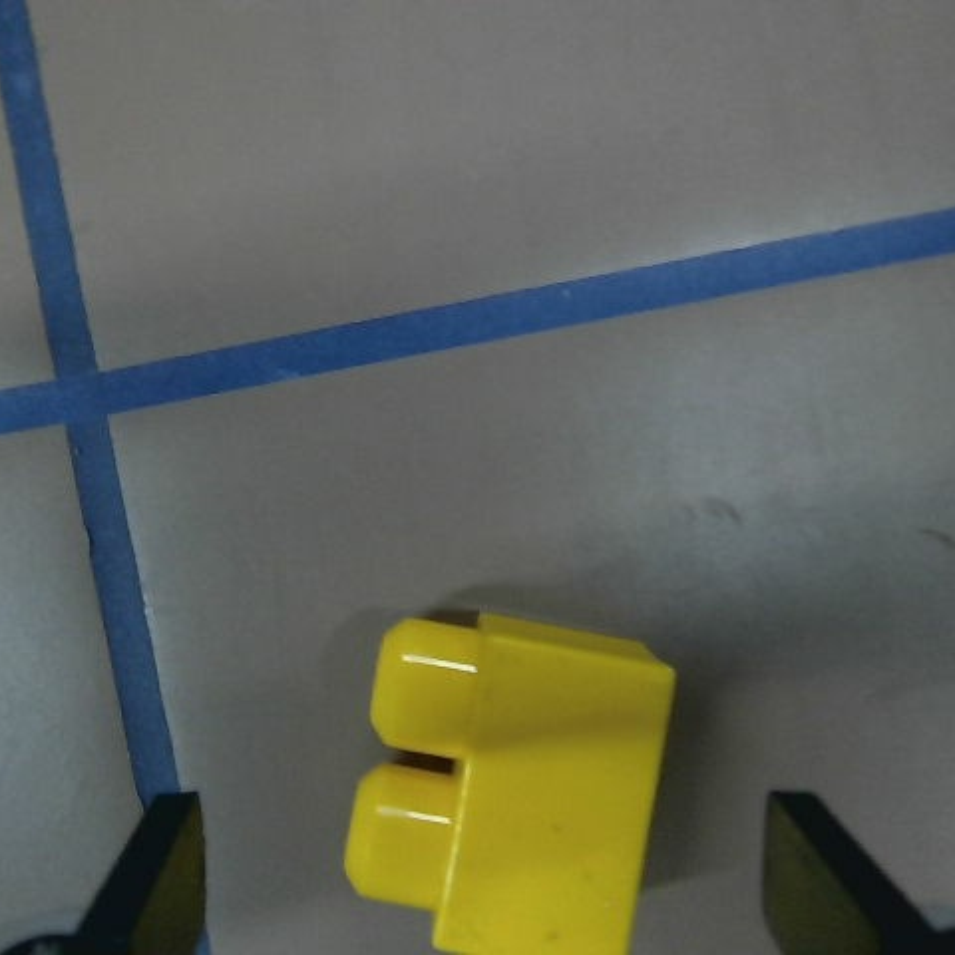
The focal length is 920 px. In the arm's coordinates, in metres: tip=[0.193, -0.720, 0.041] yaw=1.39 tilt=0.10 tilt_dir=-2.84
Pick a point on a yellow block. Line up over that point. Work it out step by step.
Yellow block: pixel (518, 844)
Spot straight below the gripper: (488, 785)
Error right in the picture ≈ 0.005 m
Error up in the picture ≈ -0.011 m
Picture right, in the arm's axes = (cos(yaw), sin(yaw)) = (cos(1.39), sin(1.39)) = (0.180, 0.984)
Picture up, in the arm's axes = (-sin(yaw), cos(yaw)) = (-0.984, 0.180)
Move = error right × picture right + error up × picture up = 0.005 × (0.180, 0.984) + (-0.011) × (-0.984, 0.180) = (0.012, 0.003) m
New position = tip + move = (0.193, -0.720) + (0.012, 0.003) = (0.205, -0.717) m
Length of the move = √(0.012² + 0.003²) = 0.012 m
Lined up to begin with (within 0.02 m)? 0.012 < 0.02, so yes
